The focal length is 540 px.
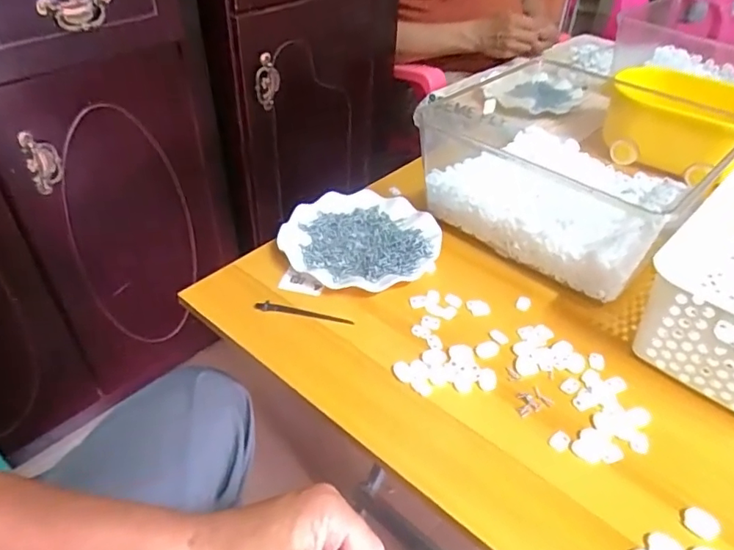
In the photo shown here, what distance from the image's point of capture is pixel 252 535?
1.023 ft

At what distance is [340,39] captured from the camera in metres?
1.003

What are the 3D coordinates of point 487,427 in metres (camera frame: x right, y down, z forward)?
(0.107, 0.135, 0.476)

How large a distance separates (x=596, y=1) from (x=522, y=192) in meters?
2.296

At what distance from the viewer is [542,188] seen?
0.709 m

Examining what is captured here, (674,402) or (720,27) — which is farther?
(720,27)

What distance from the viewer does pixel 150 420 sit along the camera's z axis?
0.530m

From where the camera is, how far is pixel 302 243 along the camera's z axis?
2.099 feet

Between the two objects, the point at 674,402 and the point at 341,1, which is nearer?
the point at 674,402

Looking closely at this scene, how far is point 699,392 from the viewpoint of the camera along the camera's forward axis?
0.501m

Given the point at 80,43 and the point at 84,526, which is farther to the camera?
the point at 80,43

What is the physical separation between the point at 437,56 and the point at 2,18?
0.790 meters

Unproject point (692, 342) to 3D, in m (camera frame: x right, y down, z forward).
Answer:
(0.287, 0.060, 0.475)

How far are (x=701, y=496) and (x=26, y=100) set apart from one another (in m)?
0.825

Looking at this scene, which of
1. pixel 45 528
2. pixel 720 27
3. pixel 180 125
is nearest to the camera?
pixel 45 528

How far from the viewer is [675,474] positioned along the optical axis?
1.444 feet

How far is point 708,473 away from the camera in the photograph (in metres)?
0.442

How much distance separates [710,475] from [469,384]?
0.205 m

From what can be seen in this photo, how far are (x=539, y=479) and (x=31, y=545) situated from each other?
359mm

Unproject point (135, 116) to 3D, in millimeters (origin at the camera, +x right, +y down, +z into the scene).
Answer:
(-337, -231, 785)

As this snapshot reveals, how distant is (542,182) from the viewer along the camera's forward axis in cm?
70.5

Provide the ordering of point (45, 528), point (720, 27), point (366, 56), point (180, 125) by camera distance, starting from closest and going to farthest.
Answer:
point (45, 528)
point (180, 125)
point (366, 56)
point (720, 27)

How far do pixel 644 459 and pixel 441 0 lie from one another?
106.7 centimetres
